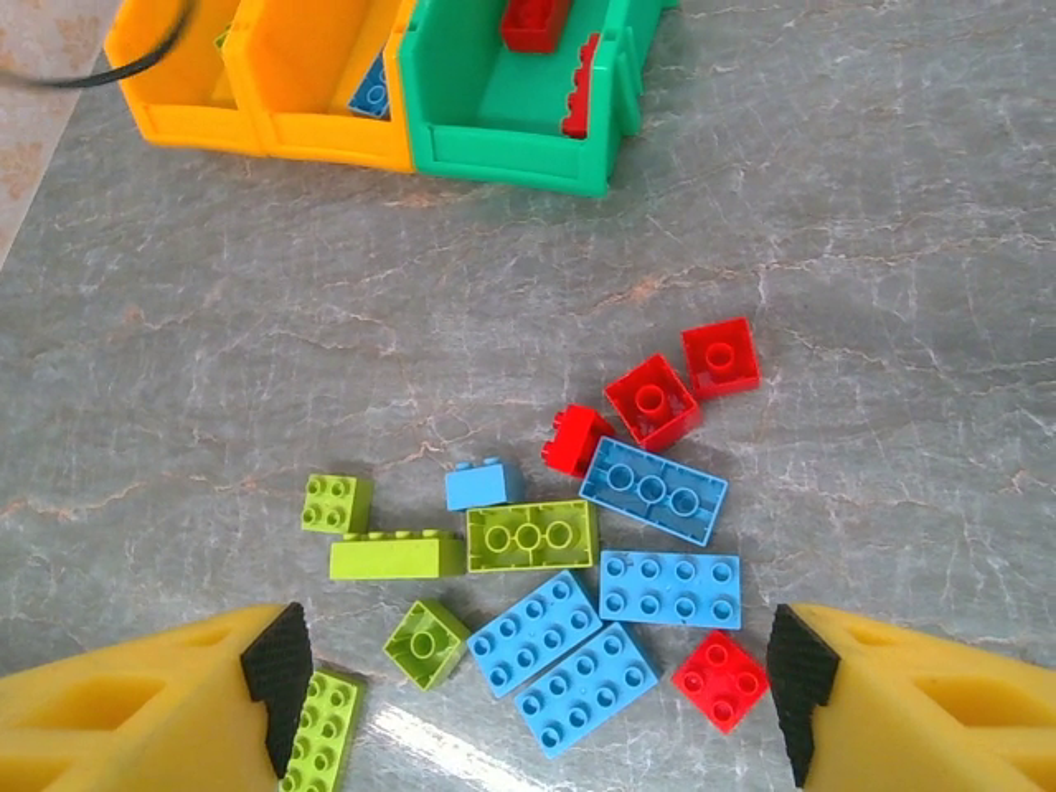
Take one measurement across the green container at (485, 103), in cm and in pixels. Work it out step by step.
Physical size ≈ 12.8 cm
Edges: (405, 98), (637, 98)
Apparent size = 637 − 405 = 232 px
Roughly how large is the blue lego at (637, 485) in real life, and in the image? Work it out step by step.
Physical size ≈ 6.4 cm
Edges: (590, 468), (717, 514)
Apparent size = √((717 − 590)² + (514 − 468)²) = 135 px
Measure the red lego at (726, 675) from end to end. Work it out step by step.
Physical size ≈ 3.2 cm
Edges: (697, 708), (746, 654)
Apparent size = √((746 − 697)² + (708 − 654)²) = 73 px
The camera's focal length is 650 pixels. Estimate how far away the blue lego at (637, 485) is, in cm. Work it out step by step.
Distance = focal length × physical size / apparent size = 650 × 6.4 / 135 = 30.8 cm
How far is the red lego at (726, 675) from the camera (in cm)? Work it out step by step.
Distance = focal length × physical size / apparent size = 650 × 3.2 / 73 = 28.5 cm
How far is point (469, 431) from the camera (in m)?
0.367
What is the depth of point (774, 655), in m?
0.092
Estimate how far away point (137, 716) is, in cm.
6.3
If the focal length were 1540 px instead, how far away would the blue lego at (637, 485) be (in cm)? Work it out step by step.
Distance = focal length × physical size / apparent size = 1540 × 6.4 / 135 = 73.0 cm
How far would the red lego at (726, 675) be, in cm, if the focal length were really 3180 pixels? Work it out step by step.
Distance = focal length × physical size / apparent size = 3180 × 3.2 / 73 = 139.4 cm
